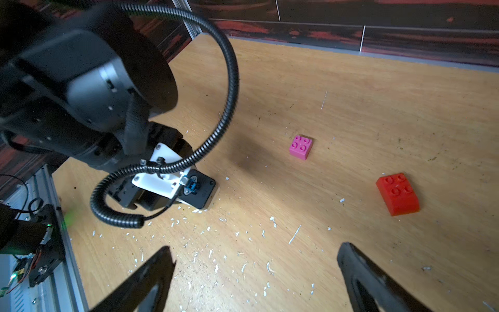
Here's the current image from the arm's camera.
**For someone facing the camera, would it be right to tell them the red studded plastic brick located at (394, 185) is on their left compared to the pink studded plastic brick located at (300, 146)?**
yes

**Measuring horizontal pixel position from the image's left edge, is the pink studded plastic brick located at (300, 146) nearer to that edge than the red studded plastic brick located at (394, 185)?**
yes

